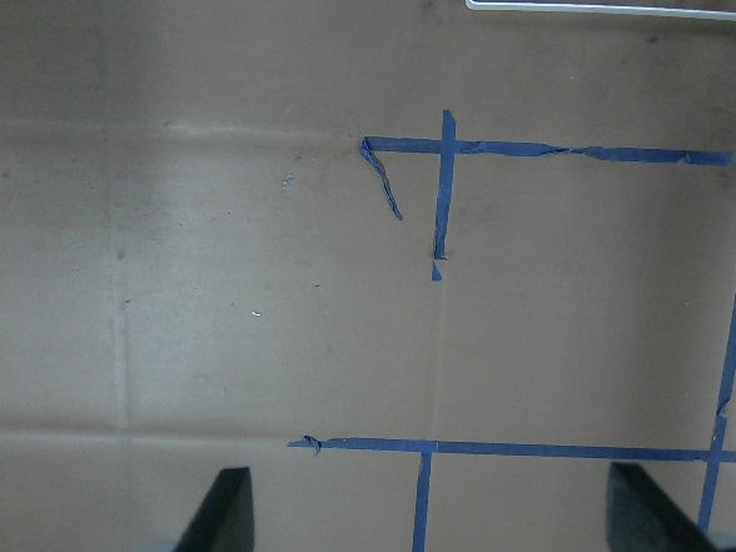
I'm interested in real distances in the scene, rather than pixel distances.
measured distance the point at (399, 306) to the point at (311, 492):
0.176 m
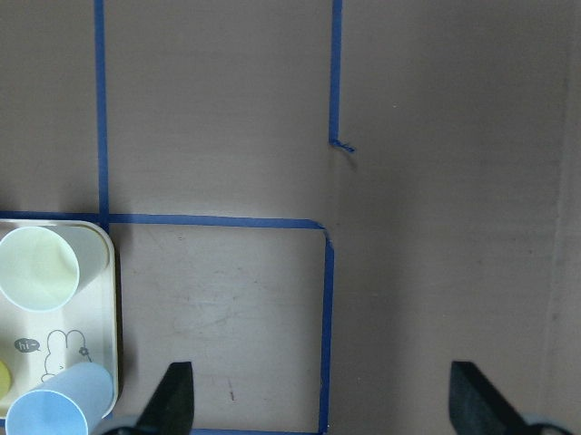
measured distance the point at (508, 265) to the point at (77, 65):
0.496 m
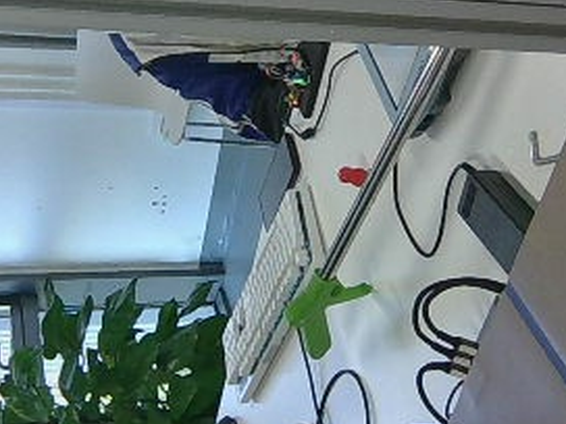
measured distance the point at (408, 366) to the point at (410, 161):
0.220 m
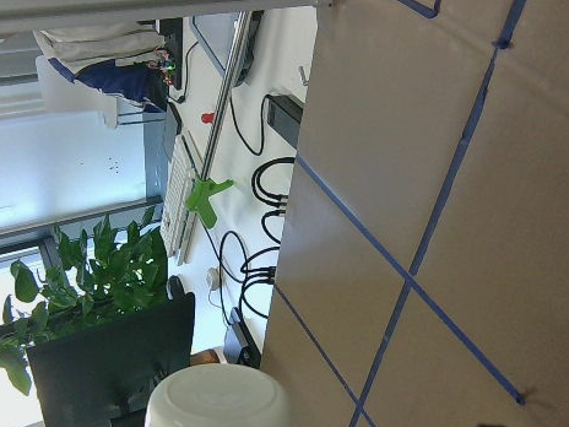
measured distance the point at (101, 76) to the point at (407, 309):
1.258 m
